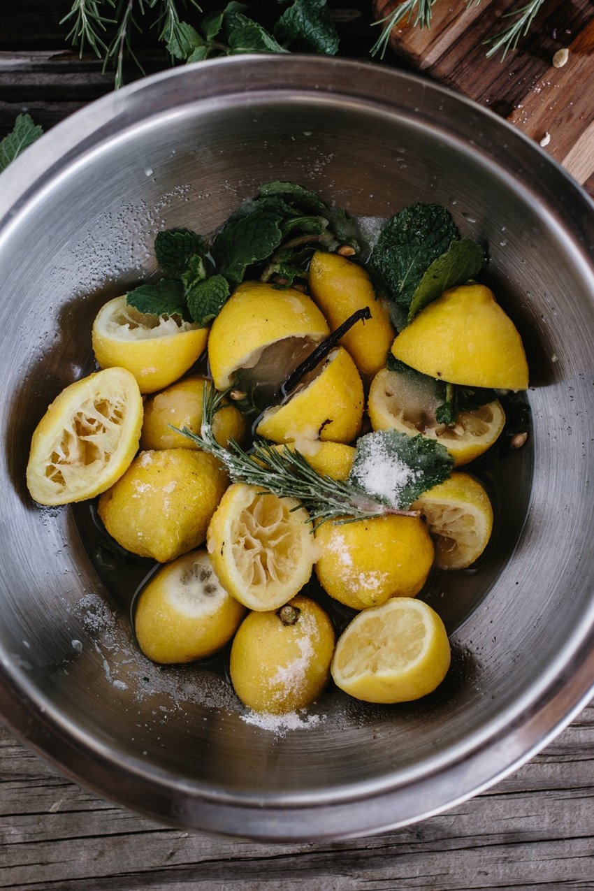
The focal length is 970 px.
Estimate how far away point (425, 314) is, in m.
0.490
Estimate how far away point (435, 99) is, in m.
0.453
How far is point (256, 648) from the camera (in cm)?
48.2
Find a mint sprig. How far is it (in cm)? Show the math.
Pixel: (409, 249)
Edge pixels: (383, 291), (439, 205)
Apparent size = sqrt((439 - 383)^2 + (291 - 205)^2) = 103 px
Actual size ≈ 5.3 cm
Depth = focal length * actual size / apparent size = 970 * 5.3 / 103 = 49.9 cm
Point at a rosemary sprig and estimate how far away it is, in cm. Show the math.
Pixel: (288, 473)
Edge pixels: (182, 428), (416, 516)
Apparent size = sqrt((416 - 182)^2 + (516 - 428)^2) = 250 px
Actual size ≈ 12.5 cm
Depth = focal length * actual size / apparent size = 970 * 12.5 / 250 = 48.5 cm
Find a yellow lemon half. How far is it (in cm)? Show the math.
Pixel: (85, 437)
Edge pixels: (41, 504), (130, 375)
Apparent size = sqrt((130 - 41)^2 + (504 - 375)^2) = 157 px
Actual size ≈ 7.8 cm
Depth = focal length * actual size / apparent size = 970 * 7.8 / 157 = 48.2 cm
